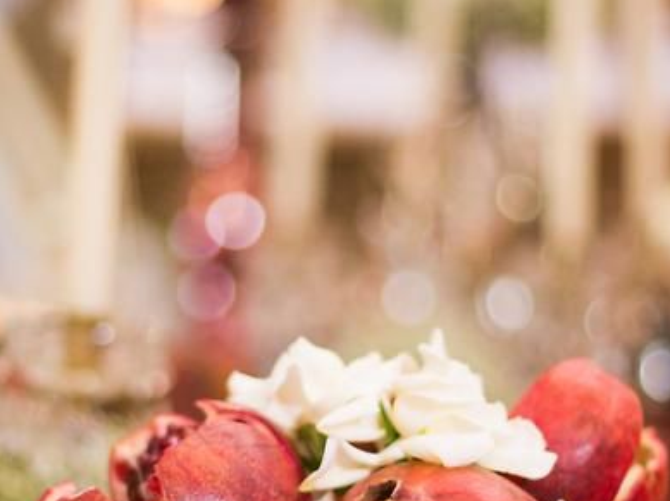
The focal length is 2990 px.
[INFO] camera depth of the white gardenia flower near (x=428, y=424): 1014 millimetres
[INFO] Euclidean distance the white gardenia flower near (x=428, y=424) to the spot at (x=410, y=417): 6 millimetres
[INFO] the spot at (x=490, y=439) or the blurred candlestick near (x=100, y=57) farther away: The blurred candlestick near (x=100, y=57)
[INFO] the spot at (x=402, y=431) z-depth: 1019 millimetres
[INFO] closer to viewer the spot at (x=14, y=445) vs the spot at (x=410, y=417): The spot at (x=410, y=417)
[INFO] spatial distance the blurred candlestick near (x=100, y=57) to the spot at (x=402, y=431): 432 millimetres
